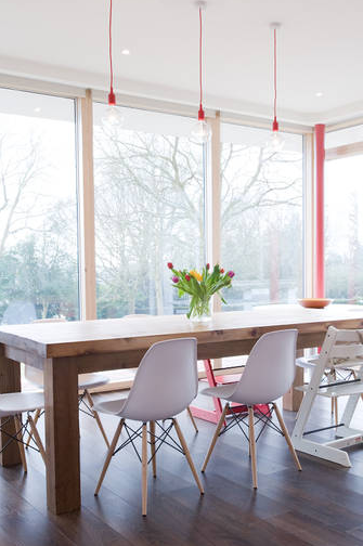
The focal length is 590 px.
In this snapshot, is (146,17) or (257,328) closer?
(257,328)

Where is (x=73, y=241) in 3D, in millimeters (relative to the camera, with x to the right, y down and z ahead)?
(-987, -290, 5395)

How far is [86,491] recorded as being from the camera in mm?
3019

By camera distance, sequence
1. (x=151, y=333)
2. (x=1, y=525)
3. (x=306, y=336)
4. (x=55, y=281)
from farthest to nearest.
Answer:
(x=55, y=281), (x=306, y=336), (x=151, y=333), (x=1, y=525)

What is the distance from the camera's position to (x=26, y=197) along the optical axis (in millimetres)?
5157

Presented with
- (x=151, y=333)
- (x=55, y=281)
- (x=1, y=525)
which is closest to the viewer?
(x=1, y=525)

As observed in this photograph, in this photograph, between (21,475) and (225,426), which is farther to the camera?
(225,426)

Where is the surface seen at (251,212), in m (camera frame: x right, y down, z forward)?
(0.78, -0.66, 6.53)

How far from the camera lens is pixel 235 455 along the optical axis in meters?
3.56

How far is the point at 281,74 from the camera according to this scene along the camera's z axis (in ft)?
17.4

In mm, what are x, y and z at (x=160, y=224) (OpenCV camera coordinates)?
(-204, -478, 5882)

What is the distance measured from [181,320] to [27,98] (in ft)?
8.53

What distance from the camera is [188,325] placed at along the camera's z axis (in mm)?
3488

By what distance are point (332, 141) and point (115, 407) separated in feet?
16.2

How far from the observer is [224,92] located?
5860mm

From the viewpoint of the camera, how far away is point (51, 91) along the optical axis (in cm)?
520

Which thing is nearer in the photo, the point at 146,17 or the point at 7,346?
the point at 7,346

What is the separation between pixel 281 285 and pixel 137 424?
3075mm

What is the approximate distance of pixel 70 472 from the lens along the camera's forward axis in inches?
109

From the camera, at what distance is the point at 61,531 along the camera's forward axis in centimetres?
254

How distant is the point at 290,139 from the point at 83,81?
273 centimetres

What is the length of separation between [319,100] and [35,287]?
11.4ft

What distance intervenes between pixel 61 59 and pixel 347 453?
3711 millimetres
